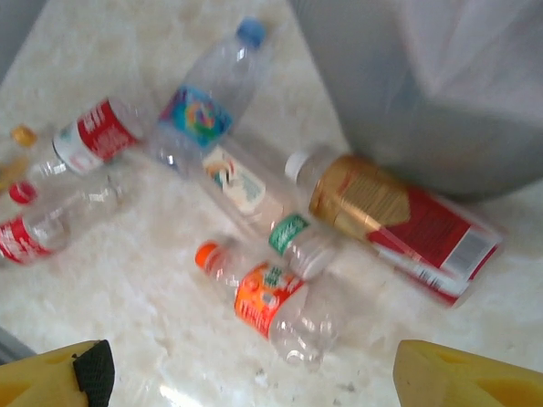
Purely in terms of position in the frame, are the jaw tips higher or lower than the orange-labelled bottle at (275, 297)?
Lower
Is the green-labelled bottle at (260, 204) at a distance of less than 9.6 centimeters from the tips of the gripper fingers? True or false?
False
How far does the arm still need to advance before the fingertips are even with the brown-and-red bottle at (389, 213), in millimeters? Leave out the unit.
176
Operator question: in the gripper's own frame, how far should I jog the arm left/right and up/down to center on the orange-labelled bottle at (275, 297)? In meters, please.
0.019 right and 0.108 down
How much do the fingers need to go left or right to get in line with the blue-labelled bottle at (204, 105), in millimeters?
47 left
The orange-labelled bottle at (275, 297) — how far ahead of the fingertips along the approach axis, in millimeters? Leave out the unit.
167
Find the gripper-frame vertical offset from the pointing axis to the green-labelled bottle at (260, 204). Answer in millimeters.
52 down
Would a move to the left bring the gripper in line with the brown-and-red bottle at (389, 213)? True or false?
False
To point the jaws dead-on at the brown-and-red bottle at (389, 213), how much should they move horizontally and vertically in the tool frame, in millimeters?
104 right and 39 down
